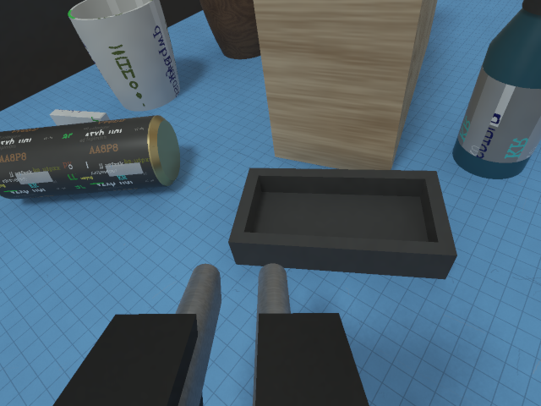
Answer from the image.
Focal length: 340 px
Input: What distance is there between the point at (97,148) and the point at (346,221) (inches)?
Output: ~6.9 inches
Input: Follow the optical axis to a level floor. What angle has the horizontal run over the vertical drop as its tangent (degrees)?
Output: ~43°
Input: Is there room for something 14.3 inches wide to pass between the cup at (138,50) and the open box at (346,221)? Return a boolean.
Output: false
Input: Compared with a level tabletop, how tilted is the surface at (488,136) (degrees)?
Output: ~90°
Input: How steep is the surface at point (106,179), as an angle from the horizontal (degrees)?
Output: ~89°
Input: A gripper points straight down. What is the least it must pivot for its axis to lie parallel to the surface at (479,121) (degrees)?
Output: ~0°
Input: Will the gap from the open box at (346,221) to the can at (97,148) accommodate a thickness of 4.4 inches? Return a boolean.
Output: false
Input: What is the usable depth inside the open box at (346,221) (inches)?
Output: ~0.6 inches
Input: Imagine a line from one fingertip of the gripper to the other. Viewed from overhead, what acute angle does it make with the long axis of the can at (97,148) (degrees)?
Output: ~0°
